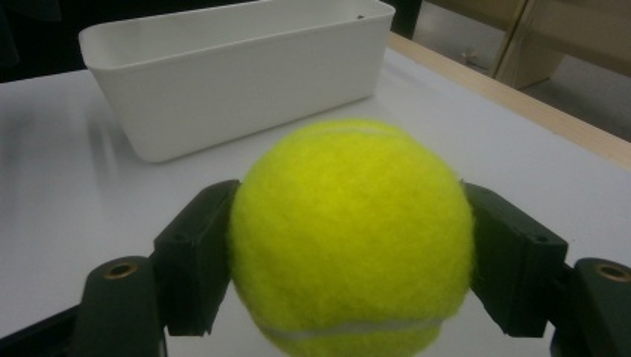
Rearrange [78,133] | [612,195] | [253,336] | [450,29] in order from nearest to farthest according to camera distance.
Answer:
[253,336] → [612,195] → [78,133] → [450,29]

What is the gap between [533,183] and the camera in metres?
0.283

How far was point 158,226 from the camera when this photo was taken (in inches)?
9.42

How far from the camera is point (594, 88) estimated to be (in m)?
1.836

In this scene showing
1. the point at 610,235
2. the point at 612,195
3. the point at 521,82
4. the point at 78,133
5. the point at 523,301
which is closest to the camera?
the point at 523,301

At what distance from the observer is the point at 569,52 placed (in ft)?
4.477

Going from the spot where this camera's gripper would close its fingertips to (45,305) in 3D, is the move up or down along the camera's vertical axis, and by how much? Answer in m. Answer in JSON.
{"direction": "down", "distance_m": 0.071}

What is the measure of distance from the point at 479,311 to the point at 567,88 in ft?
7.203

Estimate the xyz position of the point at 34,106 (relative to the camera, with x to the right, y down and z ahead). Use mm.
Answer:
(-306, -78, 351)

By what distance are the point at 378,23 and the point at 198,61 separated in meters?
0.177

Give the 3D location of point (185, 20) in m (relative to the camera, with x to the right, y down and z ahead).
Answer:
(-0.123, -0.151, 0.306)

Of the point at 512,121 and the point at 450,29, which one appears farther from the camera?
the point at 450,29

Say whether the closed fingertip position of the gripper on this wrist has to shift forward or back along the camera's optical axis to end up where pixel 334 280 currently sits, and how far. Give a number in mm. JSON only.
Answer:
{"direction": "back", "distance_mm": 57}

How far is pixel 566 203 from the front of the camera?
268 millimetres

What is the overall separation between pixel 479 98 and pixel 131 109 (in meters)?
0.371

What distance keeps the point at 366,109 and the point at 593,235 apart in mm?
229

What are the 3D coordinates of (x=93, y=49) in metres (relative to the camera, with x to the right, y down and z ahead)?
(-0.184, -0.106, 0.266)

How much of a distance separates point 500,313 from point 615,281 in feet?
0.074

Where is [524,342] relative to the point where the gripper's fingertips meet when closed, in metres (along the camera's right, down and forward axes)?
(0.114, 0.090, 0.075)

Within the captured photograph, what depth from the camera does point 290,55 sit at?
28.5cm

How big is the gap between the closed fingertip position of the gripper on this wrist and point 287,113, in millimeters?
228

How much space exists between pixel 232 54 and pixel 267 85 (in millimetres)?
44

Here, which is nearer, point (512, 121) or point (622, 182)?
point (622, 182)

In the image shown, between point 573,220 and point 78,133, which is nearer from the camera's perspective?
point 573,220

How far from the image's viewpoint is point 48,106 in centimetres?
35.1

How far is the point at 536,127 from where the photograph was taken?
0.349 m

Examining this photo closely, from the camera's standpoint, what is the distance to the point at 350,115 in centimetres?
35.4
